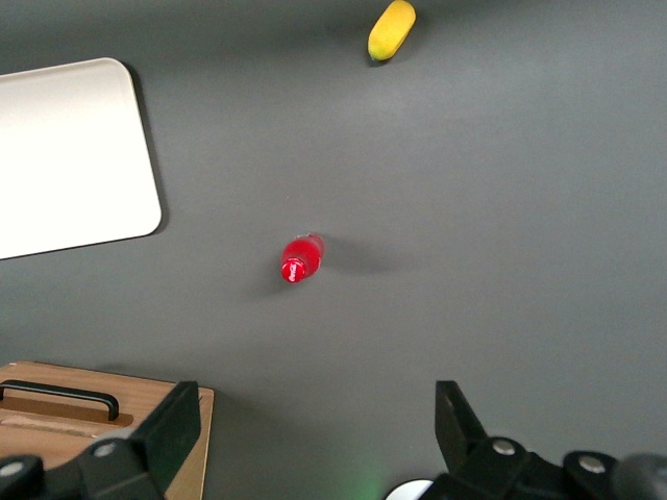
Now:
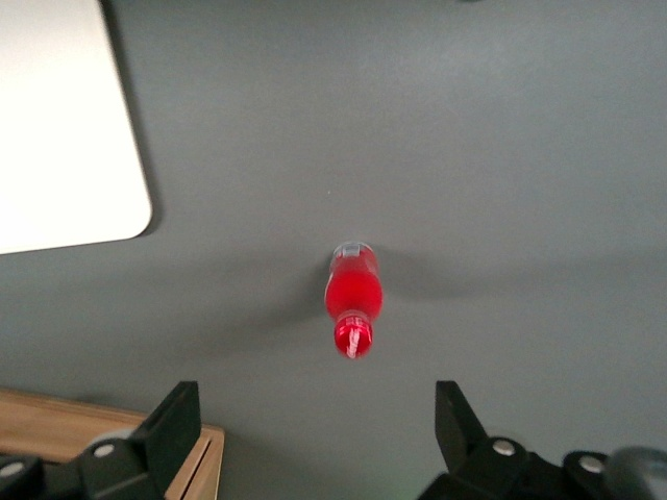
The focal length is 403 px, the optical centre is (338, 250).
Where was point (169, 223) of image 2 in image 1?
[173, 223]
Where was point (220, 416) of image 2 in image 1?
[210, 378]
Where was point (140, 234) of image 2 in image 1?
[152, 232]
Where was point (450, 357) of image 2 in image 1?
[386, 320]
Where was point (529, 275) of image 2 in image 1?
[438, 253]
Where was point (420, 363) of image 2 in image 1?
[363, 326]
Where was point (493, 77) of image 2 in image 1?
[395, 114]
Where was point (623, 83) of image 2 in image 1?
[484, 116]
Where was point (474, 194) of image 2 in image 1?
[391, 194]
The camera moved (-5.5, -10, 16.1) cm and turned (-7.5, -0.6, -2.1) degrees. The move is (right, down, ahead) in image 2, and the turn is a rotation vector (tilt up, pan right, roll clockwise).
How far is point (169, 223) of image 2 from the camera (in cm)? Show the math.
Match in image 1: (173, 223)
Lens distortion: small
With the camera's turn undone = (173, 223) rotated by (7.5, 0.6, 2.1) degrees = (177, 163)
Shift in y = 163 - 223 = -60 px
Pixels from centre = 163 - 250 = -87 px
Depth = (focal length × move down - pixels from centre × move ahead) / shift = (403 × (-10) - (-87) × 16.1) / (-60) = (-4030 - (-1400.7)) / (-60) = -2629.3 / (-60) = 43.8 cm
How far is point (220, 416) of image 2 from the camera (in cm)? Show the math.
Match in image 1: (210, 378)
Lens distortion: small
With the camera's turn undone = (210, 378) rotated by (7.5, 0.6, 2.1) degrees = (215, 317)
Shift in y = 317 - 416 = -99 px
Pixels from centre = 317 - 250 = 67 px
Depth = (focal length × move down - pixels from centre × move ahead) / shift = (403 × (-10) - 67 × 16.1) / (-99) = (-4030 - 1078.7) / (-99) = -5108.7 / (-99) = 51.6 cm
